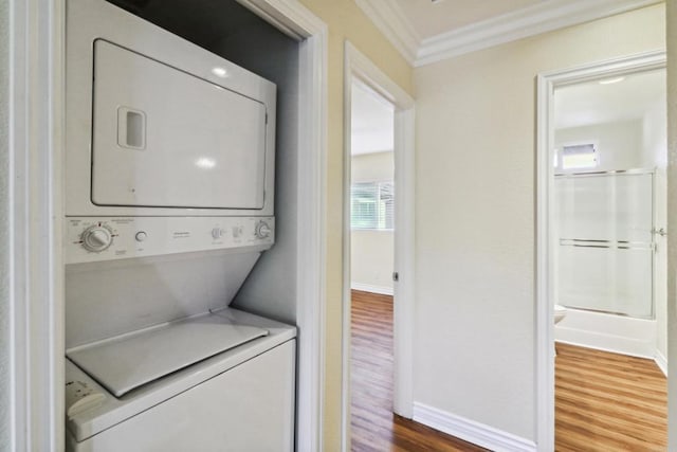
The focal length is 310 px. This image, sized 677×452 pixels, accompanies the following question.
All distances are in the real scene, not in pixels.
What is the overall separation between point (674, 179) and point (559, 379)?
2.72 m

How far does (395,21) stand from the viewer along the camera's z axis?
1.73m

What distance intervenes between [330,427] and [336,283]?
0.58 metres

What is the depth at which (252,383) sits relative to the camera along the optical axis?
95cm

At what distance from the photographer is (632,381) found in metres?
2.65

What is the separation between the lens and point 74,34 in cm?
67

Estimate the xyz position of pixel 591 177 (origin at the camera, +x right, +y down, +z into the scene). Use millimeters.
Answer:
(3083, -592, 3799)

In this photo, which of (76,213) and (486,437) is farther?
(486,437)

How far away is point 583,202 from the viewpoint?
388 centimetres

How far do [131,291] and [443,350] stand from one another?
182 centimetres

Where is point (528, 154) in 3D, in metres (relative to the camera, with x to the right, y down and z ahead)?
(1.07, -0.41, 1.76)

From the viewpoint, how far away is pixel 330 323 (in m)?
1.30

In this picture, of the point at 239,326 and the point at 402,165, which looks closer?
the point at 239,326

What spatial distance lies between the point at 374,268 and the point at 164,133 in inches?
200

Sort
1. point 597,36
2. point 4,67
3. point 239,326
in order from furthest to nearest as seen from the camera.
point 597,36
point 239,326
point 4,67

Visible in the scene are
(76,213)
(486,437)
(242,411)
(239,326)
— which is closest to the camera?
(76,213)

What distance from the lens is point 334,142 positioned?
4.32 feet

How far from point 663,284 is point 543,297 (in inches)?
104

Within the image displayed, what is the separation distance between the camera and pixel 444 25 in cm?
185

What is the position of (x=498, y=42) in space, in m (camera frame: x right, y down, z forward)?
(0.95, -1.08, 1.85)

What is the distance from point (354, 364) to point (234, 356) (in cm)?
224

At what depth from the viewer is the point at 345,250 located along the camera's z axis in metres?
1.38

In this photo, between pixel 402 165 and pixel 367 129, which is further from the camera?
pixel 367 129
